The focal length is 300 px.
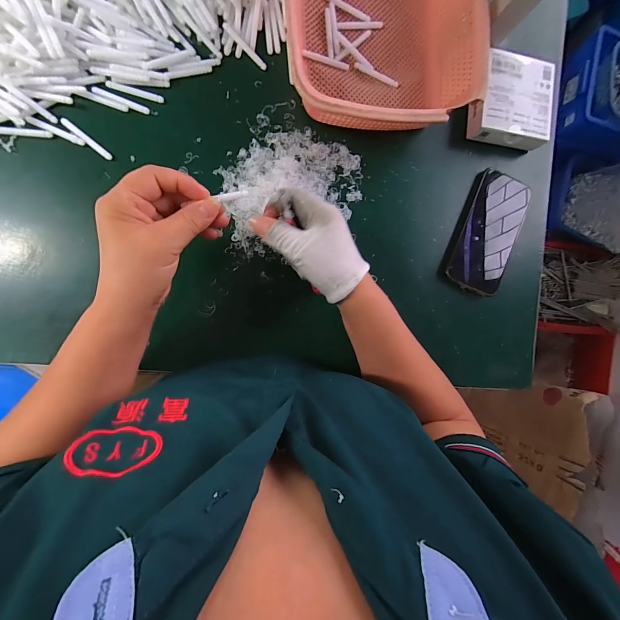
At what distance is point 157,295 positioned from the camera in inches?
10.09

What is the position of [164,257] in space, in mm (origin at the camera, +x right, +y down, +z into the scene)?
(-117, -42, 244)

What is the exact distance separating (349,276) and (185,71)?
0.30m

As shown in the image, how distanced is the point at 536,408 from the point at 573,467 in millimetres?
134

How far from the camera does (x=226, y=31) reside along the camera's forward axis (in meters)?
0.35

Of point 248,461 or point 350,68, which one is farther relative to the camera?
point 350,68

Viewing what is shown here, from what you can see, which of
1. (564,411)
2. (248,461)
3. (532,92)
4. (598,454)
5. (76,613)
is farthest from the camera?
(598,454)

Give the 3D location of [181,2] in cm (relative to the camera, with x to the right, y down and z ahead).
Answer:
(-13.9, -33.4, 33.1)

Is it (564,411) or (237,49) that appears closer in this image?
(237,49)

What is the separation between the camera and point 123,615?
112mm

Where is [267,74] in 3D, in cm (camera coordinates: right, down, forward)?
(-5.0, -28.0, 36.2)

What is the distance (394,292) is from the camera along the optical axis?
1.311ft

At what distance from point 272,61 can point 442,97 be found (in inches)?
8.38

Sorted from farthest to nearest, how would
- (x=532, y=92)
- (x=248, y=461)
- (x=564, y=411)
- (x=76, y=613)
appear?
(x=564, y=411)
(x=532, y=92)
(x=248, y=461)
(x=76, y=613)

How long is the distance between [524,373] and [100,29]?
65.7 cm

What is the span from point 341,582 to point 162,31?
0.51 metres

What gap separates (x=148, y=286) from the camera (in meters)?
0.25

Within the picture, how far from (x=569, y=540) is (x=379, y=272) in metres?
0.29

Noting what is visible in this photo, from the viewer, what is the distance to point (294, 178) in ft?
1.17

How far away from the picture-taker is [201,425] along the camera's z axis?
0.20 meters

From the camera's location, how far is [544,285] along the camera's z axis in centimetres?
111.4

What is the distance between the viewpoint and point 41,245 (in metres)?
0.33
